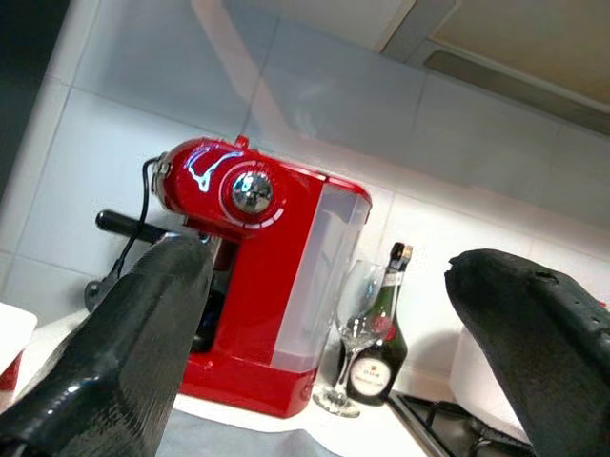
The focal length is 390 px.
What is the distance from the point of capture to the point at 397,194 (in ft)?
2.24

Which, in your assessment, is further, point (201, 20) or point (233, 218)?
point (201, 20)

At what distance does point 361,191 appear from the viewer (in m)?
0.45

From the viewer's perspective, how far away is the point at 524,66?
1.975 feet

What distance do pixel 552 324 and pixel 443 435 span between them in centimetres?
49.2

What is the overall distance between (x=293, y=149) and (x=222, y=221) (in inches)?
11.11

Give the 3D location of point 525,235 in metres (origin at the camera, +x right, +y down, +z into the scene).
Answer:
(0.413, 0.020, 0.724)

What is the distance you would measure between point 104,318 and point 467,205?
2.376 ft

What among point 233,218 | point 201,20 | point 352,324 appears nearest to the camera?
point 233,218

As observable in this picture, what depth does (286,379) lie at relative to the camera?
428mm

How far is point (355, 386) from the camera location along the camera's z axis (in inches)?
21.13

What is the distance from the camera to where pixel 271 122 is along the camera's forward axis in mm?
659

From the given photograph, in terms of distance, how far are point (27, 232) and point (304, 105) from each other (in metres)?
0.48

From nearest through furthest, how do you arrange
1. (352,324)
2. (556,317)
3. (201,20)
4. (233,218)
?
(556,317) → (233,218) → (352,324) → (201,20)

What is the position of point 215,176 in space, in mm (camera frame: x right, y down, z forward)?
(-97, -52, 414)

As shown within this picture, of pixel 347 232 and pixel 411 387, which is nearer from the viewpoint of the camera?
pixel 347 232

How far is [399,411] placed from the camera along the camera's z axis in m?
0.54

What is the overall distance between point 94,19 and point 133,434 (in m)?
0.73

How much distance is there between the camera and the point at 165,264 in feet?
0.25

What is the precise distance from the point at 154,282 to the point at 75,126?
2.147 ft

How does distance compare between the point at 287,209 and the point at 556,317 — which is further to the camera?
the point at 287,209

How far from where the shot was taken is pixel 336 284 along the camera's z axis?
1.484 ft

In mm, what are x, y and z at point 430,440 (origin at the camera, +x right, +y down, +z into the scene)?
(146, 254, 452)
